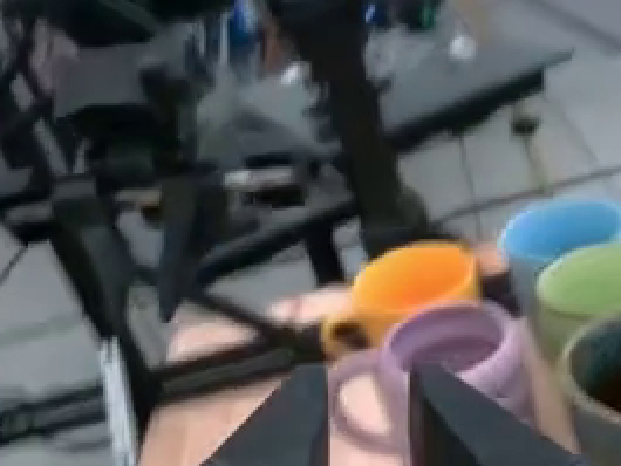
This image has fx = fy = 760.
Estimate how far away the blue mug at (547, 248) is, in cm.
53.3
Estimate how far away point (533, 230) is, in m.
0.555
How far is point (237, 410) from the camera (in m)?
0.886
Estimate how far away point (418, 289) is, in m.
0.559
